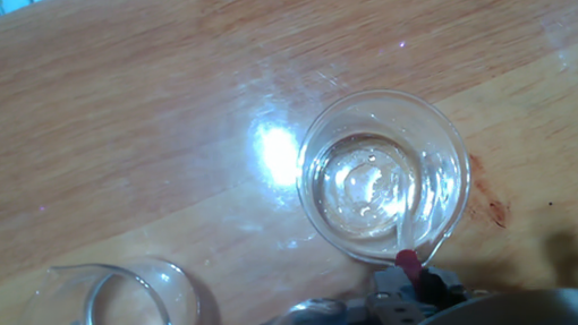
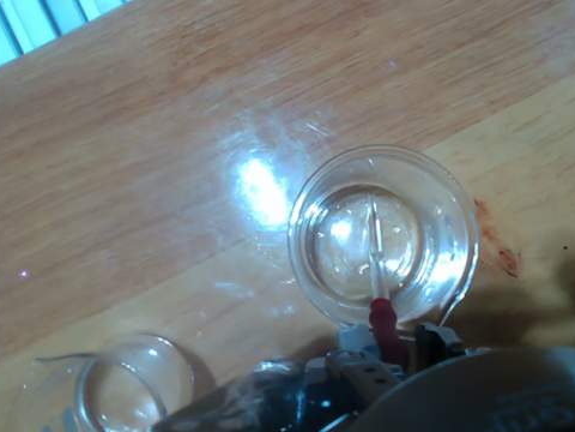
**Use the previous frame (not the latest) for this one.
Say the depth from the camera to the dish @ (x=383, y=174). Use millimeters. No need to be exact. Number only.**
331

